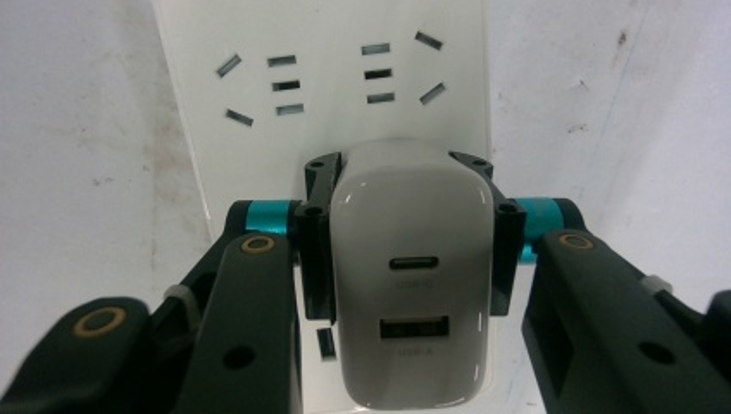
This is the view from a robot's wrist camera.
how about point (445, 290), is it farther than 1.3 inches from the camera yes
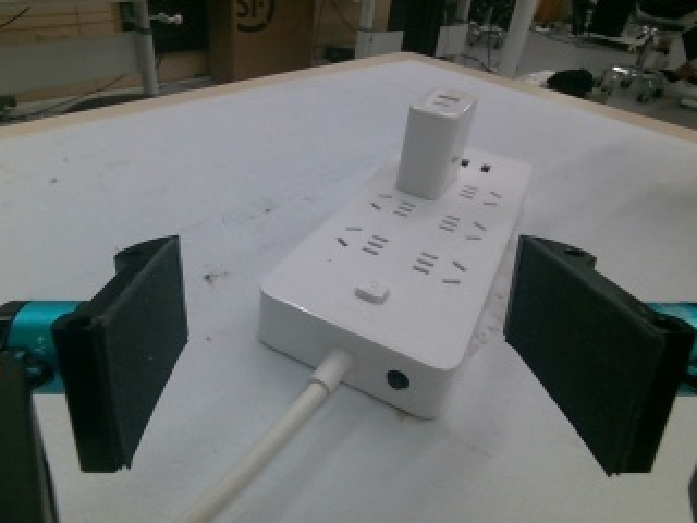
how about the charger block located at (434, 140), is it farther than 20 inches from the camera no
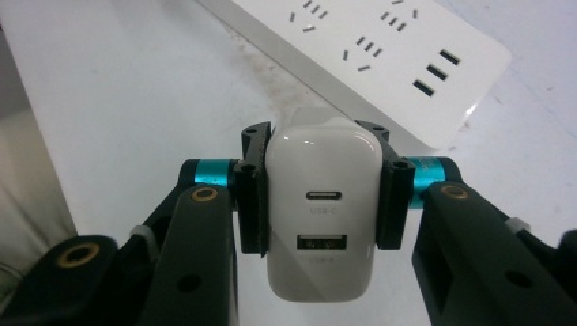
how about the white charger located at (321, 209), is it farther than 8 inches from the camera no
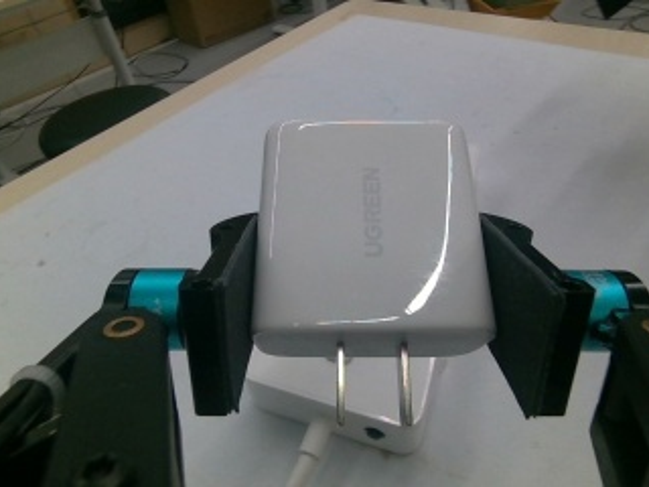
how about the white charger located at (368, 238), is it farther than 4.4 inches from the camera no
